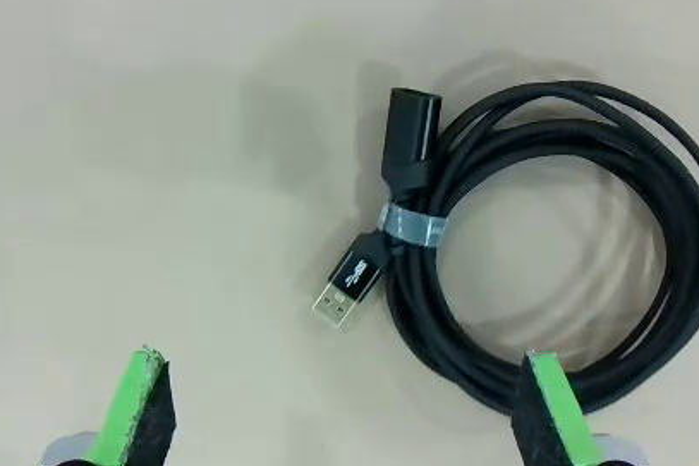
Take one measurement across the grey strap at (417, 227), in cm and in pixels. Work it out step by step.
Physical span ≈ 2.2 cm
Opposite edges: (381, 218), (442, 234)
Span in the image = √((442 - 381)² + (234 - 218)²) = 63 px
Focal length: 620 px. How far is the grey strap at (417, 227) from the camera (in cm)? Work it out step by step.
Distance from the camera = focal length · physical span / span in the image = 620 · 2.2 / 63 = 21.7 cm
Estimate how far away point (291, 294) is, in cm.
23.4
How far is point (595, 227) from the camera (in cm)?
22.3
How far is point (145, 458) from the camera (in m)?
0.11
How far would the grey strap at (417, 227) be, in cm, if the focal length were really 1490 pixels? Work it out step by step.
Distance from the camera = focal length · physical span / span in the image = 1490 · 2.2 / 63 = 52.0 cm
